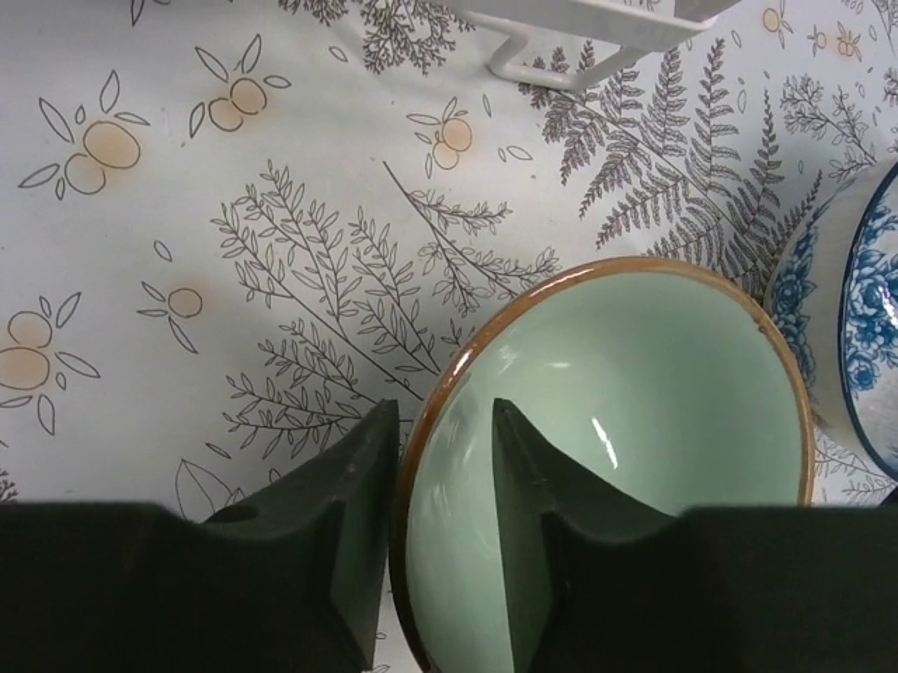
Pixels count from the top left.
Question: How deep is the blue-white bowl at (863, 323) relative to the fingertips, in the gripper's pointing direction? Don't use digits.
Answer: Three inches.

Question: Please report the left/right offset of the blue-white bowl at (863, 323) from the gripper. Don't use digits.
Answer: Seven inches to the right.

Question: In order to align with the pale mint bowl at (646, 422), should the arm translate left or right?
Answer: Right.

